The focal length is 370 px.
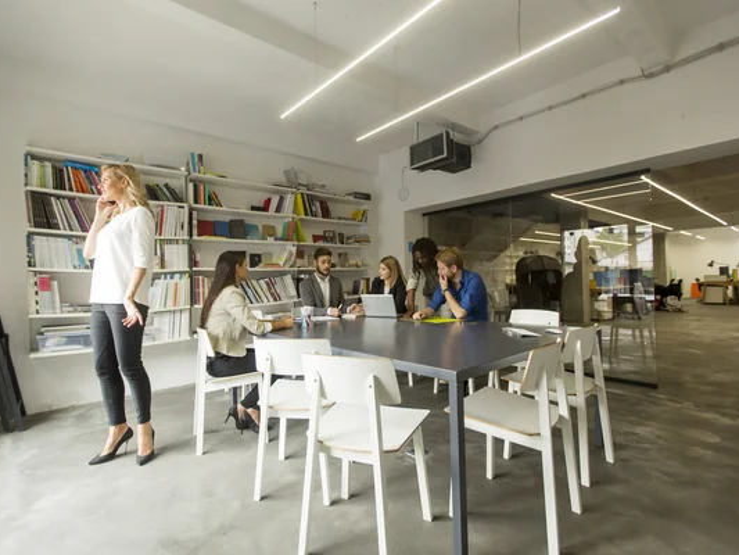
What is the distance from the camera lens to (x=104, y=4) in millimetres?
2602

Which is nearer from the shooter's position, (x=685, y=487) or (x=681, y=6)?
(x=685, y=487)

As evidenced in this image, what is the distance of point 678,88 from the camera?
330 cm

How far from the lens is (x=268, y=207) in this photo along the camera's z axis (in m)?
4.63

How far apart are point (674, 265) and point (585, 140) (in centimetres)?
1587

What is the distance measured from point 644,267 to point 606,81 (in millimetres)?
1976

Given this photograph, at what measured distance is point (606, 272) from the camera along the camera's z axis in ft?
14.2

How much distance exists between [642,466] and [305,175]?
4.62 metres

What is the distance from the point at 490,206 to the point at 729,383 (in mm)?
3217

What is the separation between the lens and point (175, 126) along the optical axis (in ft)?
13.1

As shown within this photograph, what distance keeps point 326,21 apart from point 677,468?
3877 mm

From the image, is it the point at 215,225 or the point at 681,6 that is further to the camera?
the point at 215,225

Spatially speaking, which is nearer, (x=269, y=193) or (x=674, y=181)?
(x=269, y=193)

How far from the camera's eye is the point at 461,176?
4.94 m

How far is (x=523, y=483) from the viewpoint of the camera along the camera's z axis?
205 cm

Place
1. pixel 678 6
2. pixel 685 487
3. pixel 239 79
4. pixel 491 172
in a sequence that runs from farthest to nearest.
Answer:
pixel 491 172
pixel 239 79
pixel 678 6
pixel 685 487

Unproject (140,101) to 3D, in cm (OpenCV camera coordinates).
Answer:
(-235, -180, 373)

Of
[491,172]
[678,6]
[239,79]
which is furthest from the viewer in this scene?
[491,172]

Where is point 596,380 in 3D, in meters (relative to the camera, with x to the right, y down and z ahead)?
(1.38, 0.63, 2.28)

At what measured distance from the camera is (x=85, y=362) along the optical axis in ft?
11.4

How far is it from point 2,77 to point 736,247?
827 inches

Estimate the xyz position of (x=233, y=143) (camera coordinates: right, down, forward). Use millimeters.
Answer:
(-1672, -1642, 4500)

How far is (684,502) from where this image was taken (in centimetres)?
185
